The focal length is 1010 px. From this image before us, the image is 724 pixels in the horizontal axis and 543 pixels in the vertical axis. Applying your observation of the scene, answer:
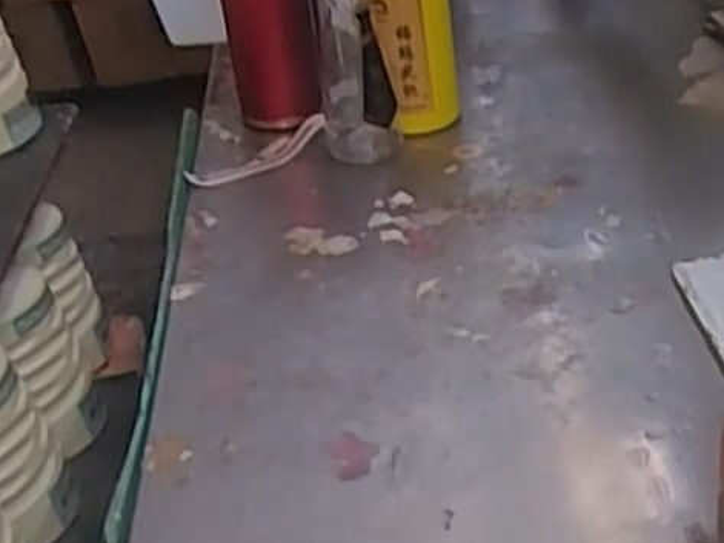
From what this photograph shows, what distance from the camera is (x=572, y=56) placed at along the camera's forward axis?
40.71 inches

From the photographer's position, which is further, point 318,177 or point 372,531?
point 318,177

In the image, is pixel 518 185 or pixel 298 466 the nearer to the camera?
pixel 298 466

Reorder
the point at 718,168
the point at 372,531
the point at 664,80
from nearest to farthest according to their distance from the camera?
the point at 372,531, the point at 718,168, the point at 664,80

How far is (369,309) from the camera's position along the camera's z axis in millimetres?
696

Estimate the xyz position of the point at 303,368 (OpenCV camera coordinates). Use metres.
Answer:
(-0.036, 0.061, 0.654)

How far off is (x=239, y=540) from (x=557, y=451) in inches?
7.09

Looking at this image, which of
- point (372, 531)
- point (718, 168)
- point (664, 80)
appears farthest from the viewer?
point (664, 80)

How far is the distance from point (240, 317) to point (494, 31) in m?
0.536

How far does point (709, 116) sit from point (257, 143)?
419 millimetres

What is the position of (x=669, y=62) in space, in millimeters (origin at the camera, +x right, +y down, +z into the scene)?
(312, -212, 992)

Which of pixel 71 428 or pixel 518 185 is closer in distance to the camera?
pixel 518 185

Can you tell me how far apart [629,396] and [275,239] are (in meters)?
0.314

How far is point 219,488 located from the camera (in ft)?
1.906

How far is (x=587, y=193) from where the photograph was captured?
0.796m

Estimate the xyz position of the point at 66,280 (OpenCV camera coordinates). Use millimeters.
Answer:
(-283, 8, 1013)

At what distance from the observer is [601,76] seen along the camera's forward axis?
99.0 centimetres

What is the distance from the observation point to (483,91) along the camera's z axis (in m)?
0.976

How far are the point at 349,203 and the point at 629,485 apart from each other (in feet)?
1.189

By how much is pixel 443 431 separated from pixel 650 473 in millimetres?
123

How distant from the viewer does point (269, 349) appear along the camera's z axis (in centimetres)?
67.3

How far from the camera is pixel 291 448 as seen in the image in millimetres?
599

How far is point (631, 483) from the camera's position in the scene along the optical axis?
0.544 meters
